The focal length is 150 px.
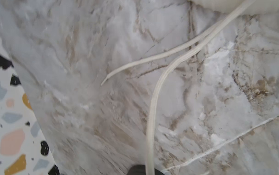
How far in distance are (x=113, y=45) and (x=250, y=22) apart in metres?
0.162

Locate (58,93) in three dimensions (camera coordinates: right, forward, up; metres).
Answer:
(-0.161, 0.323, -0.013)

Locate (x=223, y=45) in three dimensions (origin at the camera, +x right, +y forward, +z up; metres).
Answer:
(0.089, 0.158, 0.041)

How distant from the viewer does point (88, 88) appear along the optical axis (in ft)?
0.907

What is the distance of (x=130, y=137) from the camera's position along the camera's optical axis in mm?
275

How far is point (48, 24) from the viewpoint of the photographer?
264mm

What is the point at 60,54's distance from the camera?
27.8cm

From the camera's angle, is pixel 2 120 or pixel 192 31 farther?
pixel 2 120

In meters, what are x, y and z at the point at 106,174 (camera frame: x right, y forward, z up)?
(-0.075, 0.358, -0.193)

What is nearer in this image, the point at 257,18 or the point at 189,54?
the point at 257,18

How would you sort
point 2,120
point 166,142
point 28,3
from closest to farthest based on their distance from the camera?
point 166,142, point 28,3, point 2,120

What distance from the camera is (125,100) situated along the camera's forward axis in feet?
0.815

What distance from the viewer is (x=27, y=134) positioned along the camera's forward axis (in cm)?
42.4

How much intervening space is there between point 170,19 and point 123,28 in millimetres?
63

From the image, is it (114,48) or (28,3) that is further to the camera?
(28,3)

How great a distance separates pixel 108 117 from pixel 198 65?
0.180m

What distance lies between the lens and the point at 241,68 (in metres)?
0.157

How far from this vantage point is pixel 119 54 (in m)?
0.223

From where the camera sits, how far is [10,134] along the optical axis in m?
0.392

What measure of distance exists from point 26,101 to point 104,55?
305mm

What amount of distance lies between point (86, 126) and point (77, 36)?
0.165m

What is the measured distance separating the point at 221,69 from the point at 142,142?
170mm

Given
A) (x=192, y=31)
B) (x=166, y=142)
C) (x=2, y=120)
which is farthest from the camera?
(x=2, y=120)
